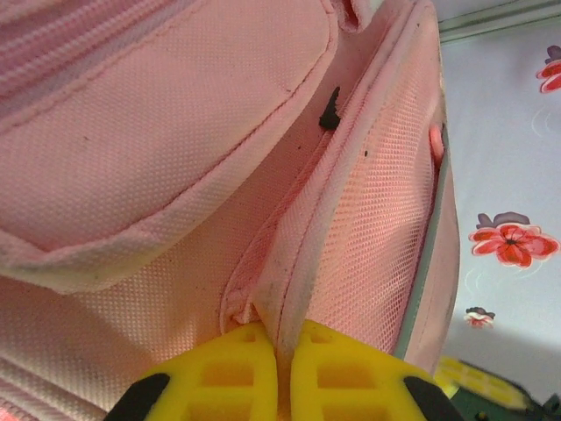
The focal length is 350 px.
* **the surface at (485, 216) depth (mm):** 578
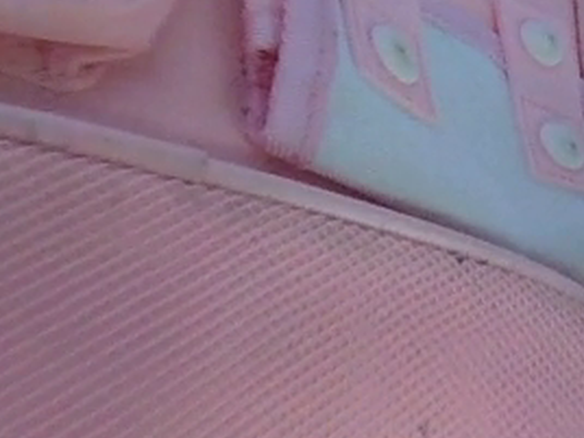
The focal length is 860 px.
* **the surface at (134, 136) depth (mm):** 139
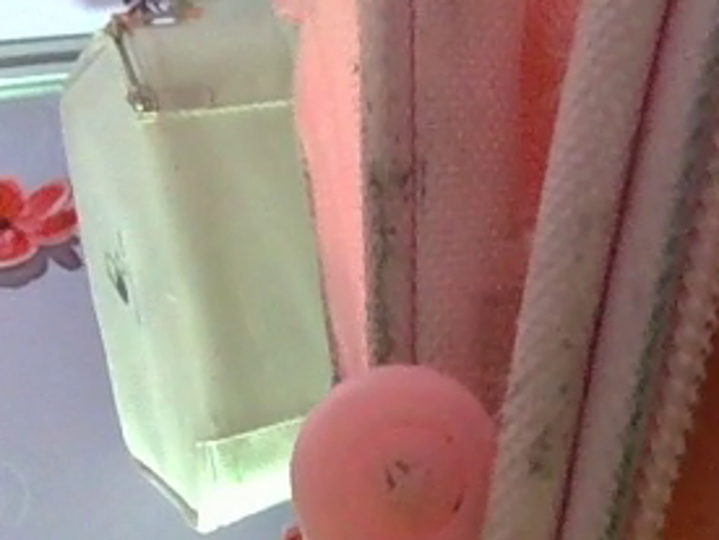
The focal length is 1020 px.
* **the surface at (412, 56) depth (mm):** 80
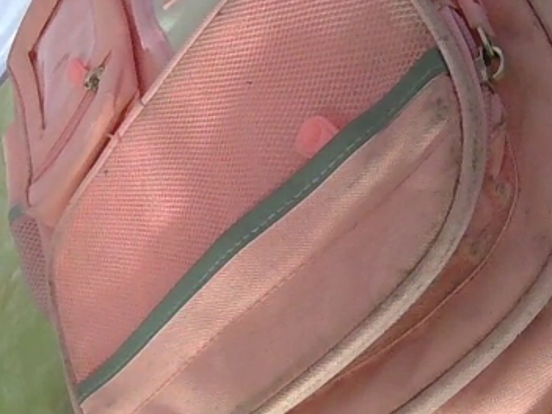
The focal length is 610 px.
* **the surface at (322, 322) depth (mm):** 181
